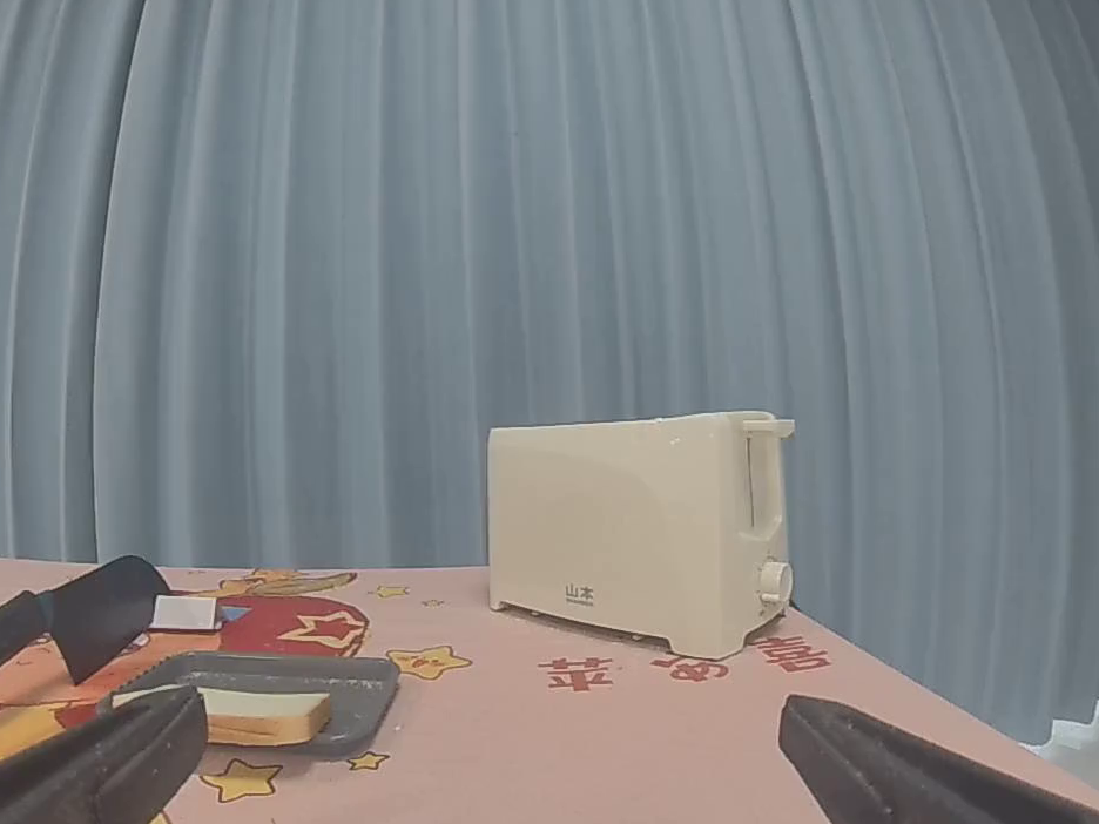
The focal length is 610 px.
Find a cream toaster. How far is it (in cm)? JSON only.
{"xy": [620, 525], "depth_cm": 40.5}
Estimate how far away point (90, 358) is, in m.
1.16
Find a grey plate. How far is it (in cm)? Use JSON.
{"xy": [362, 687], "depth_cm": 33.0}
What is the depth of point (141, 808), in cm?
7.3
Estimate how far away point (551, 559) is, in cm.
44.7
